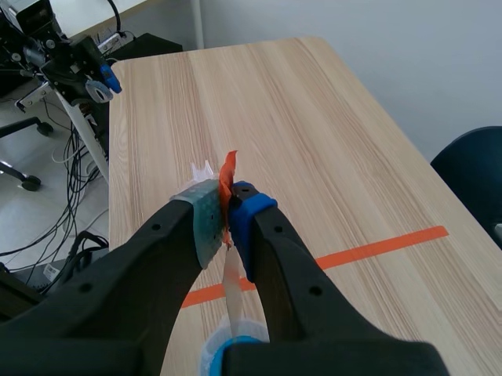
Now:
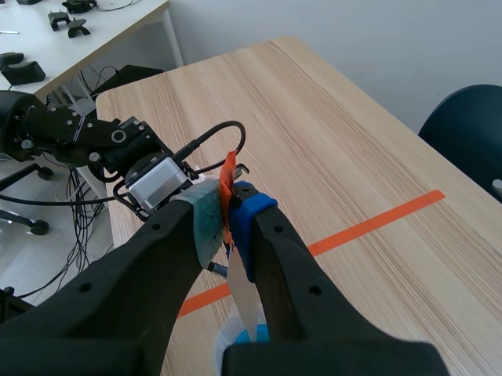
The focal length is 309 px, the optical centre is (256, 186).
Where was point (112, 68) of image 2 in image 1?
[130, 34]
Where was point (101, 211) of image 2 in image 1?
[96, 178]
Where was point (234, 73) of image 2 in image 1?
[257, 66]
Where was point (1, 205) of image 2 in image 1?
out of view
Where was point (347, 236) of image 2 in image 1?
[345, 258]
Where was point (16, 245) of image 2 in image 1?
[5, 197]
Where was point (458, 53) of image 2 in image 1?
[484, 86]
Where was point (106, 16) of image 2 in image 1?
out of view
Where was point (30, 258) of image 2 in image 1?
[17, 213]
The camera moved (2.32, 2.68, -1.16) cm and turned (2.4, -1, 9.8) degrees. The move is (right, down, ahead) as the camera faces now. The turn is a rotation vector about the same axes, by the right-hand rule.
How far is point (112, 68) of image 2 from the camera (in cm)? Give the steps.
Match in image 1: (130, 34)
Lens distortion: small
With the camera's turn undone = (130, 34) rotated by (-2.4, 1, -9.8) degrees = (116, 73)
Parallax in y = 73 - 68 = 5 px, too small to triangulate
Estimated depth ≈ 149.3 cm
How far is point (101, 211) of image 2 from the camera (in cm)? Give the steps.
Match in image 1: (96, 178)
Lens distortion: small
With the camera's turn undone = (96, 178) rotated by (-2.4, 1, -9.8) degrees = (105, 218)
Parallax in y = 218 - 211 = 7 px, too small to triangulate
Estimated depth ≈ 147.8 cm
